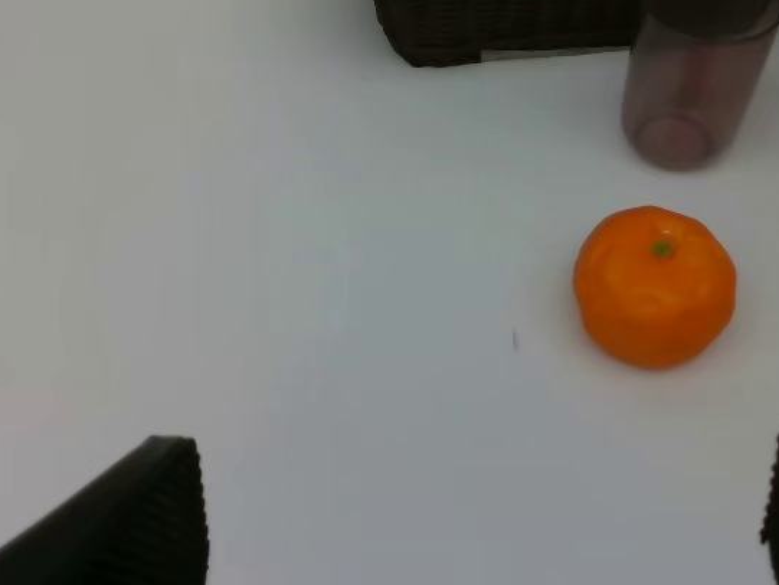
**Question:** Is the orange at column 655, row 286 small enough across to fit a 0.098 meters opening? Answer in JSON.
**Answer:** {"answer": true}

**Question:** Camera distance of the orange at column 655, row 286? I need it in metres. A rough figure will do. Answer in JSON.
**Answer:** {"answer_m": 0.39}

